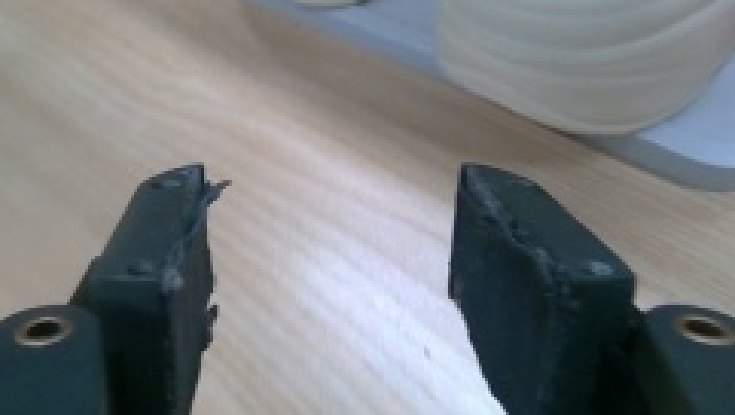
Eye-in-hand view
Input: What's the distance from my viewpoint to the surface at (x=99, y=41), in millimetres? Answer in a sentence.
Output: From the viewpoint of this photo, the surface at (x=99, y=41) is 293 mm away.
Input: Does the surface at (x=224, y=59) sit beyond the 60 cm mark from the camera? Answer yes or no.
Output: no
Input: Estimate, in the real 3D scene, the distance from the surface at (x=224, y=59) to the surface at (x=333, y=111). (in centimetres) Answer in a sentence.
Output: The segment joining the surface at (x=224, y=59) and the surface at (x=333, y=111) has a length of 5.9 cm.
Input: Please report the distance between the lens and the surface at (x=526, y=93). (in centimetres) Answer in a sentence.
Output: Looking through the camera, the surface at (x=526, y=93) is about 19.8 cm away.
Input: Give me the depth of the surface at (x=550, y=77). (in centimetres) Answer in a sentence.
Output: Along the camera's viewing axis, the surface at (x=550, y=77) is 19.1 cm out.
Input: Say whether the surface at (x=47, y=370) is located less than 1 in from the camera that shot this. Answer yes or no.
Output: no
